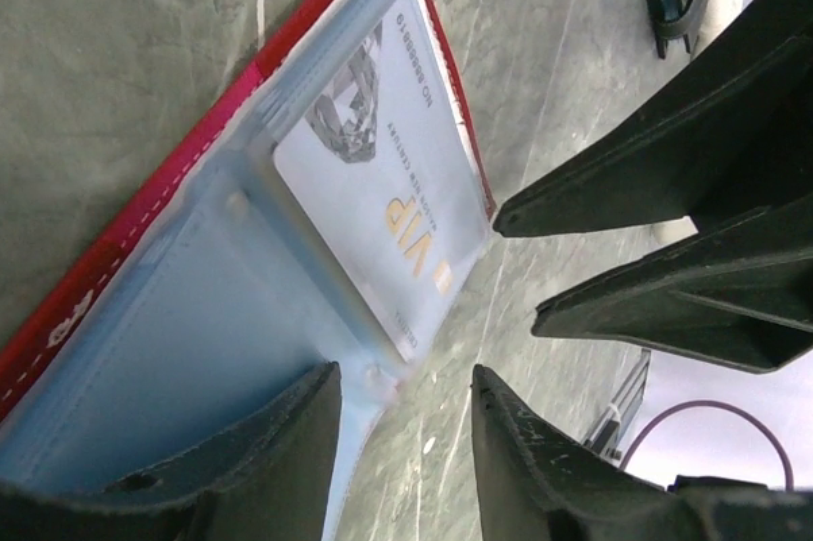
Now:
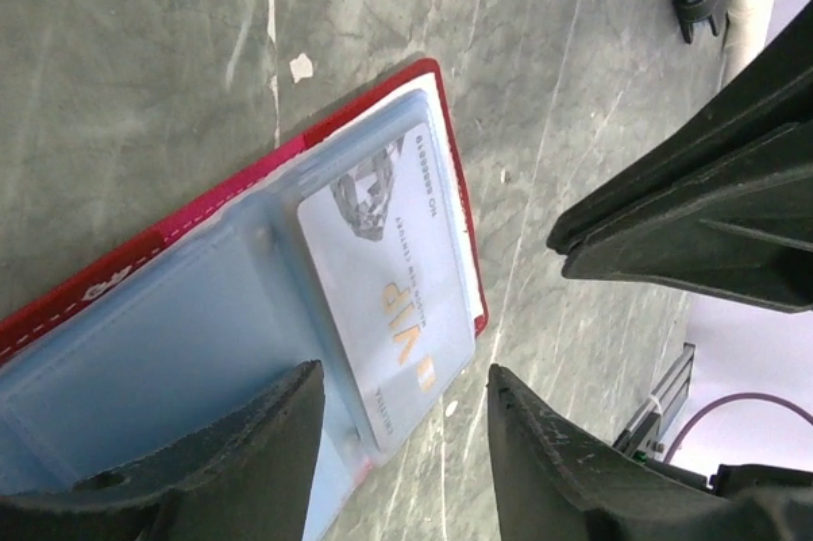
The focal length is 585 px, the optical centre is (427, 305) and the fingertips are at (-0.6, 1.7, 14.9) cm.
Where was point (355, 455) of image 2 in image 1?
[336, 512]
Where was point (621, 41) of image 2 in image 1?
[604, 59]
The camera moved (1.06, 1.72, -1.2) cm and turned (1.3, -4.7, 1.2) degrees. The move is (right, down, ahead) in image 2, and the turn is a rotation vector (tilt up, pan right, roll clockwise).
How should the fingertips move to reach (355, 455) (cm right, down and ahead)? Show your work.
Match in image 1: (336, 512)
Lens distortion: small
With the camera's turn undone = (336, 512) rotated by (-1.3, 4.7, -1.2) degrees = (389, 526)
Disparity in y = 526 - 455 = 71 px
Pixels from centre = 526 - 305 = 221 px
Depth = (focal length × move down - pixels from centre × move ahead) / disparity = (585 × 1.72 - 221 × (-1.2)) / 71 = (1006.2 - (-265.2)) / 71 = 1271.4 / 71 = 17.9 cm
Right of the camera = (x - centre x) × depth / focal length = (355 - 427) × 17.9 / 585 = -2.2 cm
Down from the camera = (y - centre y) × depth / focal length = (455 - 305) × 17.9 / 585 = 4.6 cm
From the fingertips = (right, down, depth) - fingertips = (-2.2, 4.6, 17.9) - (-0.6, 1.7, 14.9) = (-1.6, 2.9, 3.0) cm
Would the fingertips close on that exact spot? no
